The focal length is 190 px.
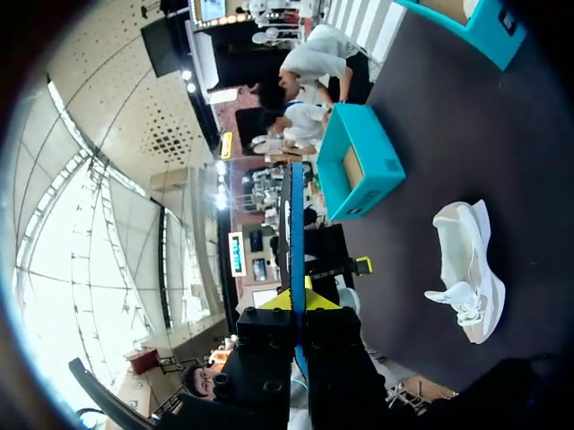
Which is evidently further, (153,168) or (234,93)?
(153,168)

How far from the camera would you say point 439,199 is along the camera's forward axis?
35.3cm

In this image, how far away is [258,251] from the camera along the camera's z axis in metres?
7.09

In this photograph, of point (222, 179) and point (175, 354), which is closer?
point (175, 354)

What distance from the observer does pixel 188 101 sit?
427.4 centimetres

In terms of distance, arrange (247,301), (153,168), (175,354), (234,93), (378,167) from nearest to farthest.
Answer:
1. (378,167)
2. (175,354)
3. (234,93)
4. (153,168)
5. (247,301)

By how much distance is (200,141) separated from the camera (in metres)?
5.45

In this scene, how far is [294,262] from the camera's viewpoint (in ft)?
0.30

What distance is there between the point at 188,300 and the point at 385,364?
22.575ft

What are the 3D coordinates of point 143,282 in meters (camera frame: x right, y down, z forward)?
(-4.591, 1.827, 3.894)

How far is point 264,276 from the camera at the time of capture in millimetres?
6990

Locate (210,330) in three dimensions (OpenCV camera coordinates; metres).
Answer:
(-3.338, 4.108, 5.625)

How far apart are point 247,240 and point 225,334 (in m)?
4.09

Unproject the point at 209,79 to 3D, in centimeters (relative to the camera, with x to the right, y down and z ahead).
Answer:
(-278.6, -437.0, 412.0)

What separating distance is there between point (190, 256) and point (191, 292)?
1.34 metres

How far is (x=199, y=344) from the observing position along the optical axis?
4822 mm

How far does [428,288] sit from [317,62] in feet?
3.96

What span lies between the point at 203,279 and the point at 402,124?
24.598 ft

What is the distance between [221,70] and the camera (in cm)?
393.1

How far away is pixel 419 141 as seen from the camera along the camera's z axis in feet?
1.25

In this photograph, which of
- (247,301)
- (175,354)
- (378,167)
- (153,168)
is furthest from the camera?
(247,301)

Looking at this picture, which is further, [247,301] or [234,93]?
[247,301]

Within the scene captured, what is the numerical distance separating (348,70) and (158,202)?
23.044ft
